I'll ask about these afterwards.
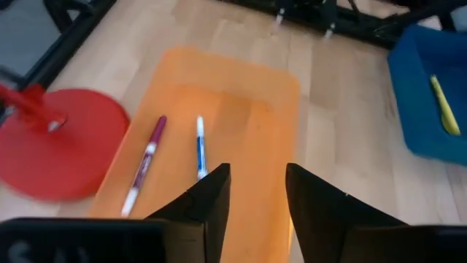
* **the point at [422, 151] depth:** 36.8 centimetres
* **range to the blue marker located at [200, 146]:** 31.8 centimetres
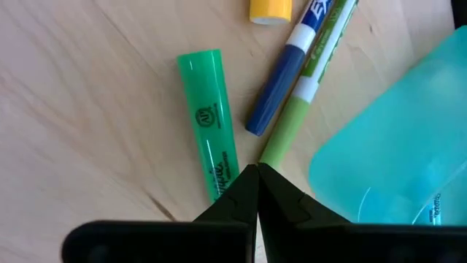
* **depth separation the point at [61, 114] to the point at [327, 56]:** 3.0 centimetres
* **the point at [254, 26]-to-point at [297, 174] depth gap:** 3.5 centimetres
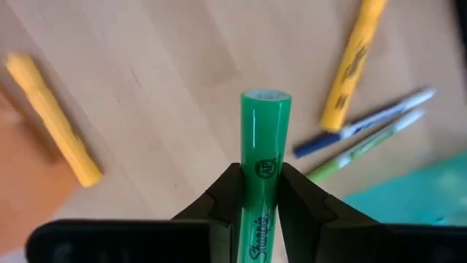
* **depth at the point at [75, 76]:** 20.3 centimetres
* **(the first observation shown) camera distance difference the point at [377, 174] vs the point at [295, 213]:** 26.1 centimetres
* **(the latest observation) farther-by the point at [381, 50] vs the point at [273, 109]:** 12.8 centimetres
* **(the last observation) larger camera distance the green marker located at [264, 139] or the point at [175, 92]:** the point at [175, 92]
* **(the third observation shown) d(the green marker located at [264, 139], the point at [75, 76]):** 19.8 centimetres
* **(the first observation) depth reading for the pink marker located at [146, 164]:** 29.3 centimetres
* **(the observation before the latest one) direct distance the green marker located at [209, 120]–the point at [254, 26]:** 5.1 centimetres
